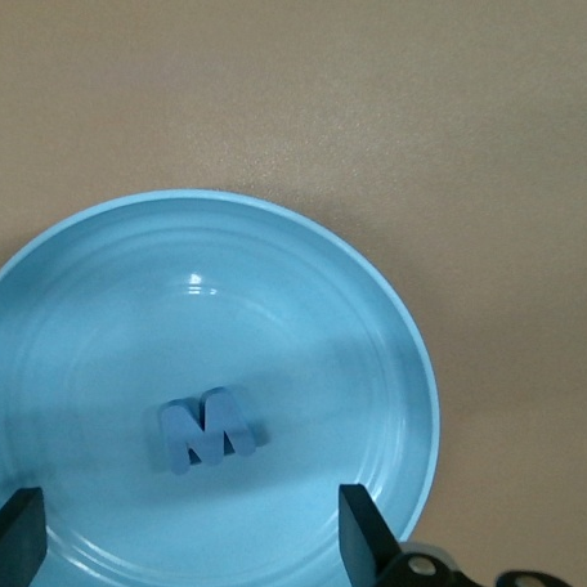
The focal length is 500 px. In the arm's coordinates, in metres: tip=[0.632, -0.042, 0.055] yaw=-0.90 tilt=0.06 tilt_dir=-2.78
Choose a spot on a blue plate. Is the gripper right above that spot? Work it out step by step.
Blue plate: pixel (155, 301)
Going straight down, the gripper lands at: (200, 434)
Offset right in the image ≈ -0.018 m
Offset up in the image ≈ 0.056 m
Image right, in the arm's axes = (cos(yaw), sin(yaw)) = (cos(-0.90), sin(-0.90)) = (0.622, -0.783)
Image up, in the arm's axes = (-sin(yaw), cos(yaw)) = (0.783, 0.622)
Move = offset right × image right + offset up × image up = -0.018 × (0.622, -0.783) + 0.056 × (0.783, 0.622) = (0.033, 0.049) m
Goal = tip + move = (0.632, -0.042) + (0.033, 0.049) = (0.665, 0.007) m
Length of the move = √(0.033² + 0.049²) = 0.059 m
Lined up (within 0.02 m)? 0.059 ≥ 0.02, so no
